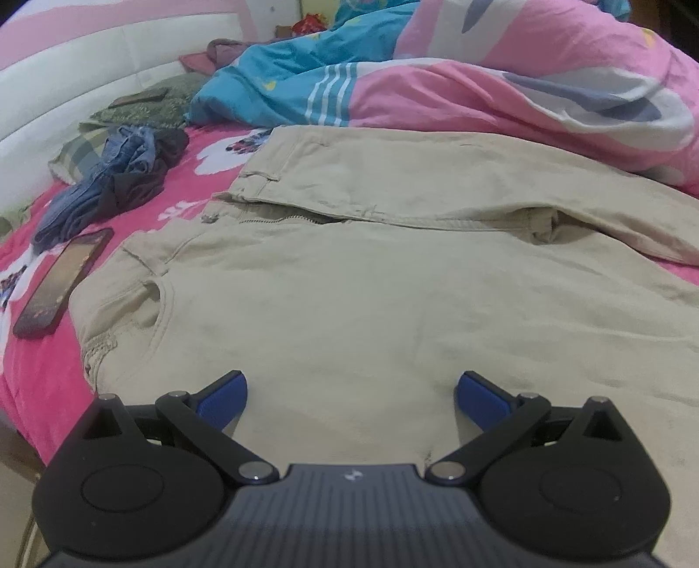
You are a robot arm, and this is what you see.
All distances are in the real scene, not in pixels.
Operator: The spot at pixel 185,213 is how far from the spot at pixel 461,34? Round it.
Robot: The Euclidean distance from the spot at pixel 461,34 to the spot at pixel 185,213 measures 20 in.
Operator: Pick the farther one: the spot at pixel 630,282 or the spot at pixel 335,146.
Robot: Ranking the spot at pixel 630,282 and the spot at pixel 335,146 by depth, the farther comes out as the spot at pixel 335,146.
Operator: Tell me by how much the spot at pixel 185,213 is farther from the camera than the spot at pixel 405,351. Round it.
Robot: Relative to the camera, the spot at pixel 185,213 is deeper than the spot at pixel 405,351 by 6 in.
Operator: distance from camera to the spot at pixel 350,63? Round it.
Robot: From the look of it, the spot at pixel 350,63 is 18 in from the camera.
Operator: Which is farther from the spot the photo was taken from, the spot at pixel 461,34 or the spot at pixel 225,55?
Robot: Looking at the spot at pixel 461,34 and the spot at pixel 225,55, the one further back is the spot at pixel 225,55.
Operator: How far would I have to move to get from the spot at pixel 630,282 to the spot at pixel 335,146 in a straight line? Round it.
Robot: distance from the spot at pixel 630,282 to the spot at pixel 335,146 is roughly 14 in
